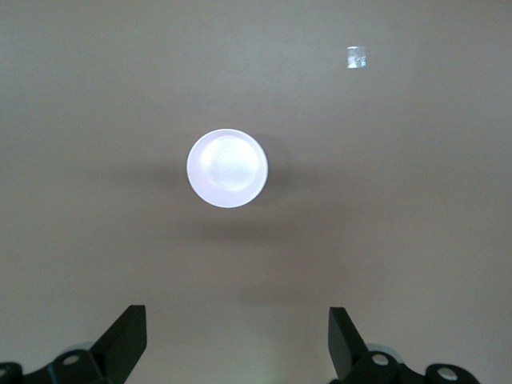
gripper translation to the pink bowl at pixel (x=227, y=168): Left: 4.1 cm; up: 7.6 cm; forward: 35.0 cm.
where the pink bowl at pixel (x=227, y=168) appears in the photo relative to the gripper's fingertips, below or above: Above.
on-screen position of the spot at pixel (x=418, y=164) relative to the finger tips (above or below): Above.
